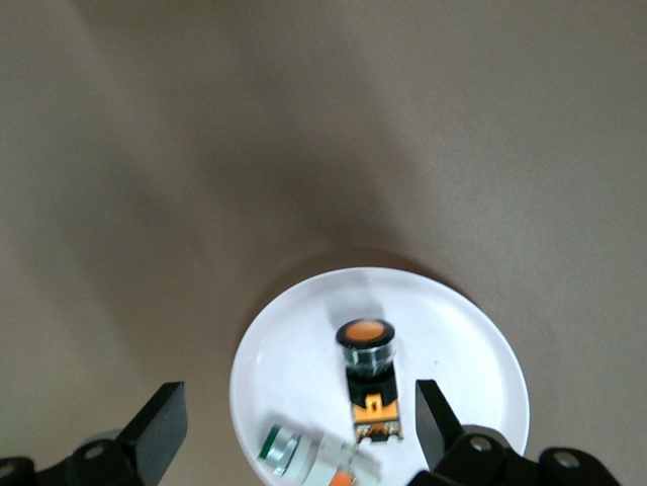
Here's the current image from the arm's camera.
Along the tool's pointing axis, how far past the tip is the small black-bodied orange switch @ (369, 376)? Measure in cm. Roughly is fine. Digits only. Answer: 6
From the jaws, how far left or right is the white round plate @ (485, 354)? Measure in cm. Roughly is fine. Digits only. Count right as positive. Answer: 11
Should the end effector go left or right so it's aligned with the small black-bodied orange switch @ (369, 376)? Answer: right
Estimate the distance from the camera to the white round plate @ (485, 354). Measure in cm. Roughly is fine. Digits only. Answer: 23
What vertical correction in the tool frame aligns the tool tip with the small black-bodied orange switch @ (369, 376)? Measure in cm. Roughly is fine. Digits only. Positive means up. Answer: -2
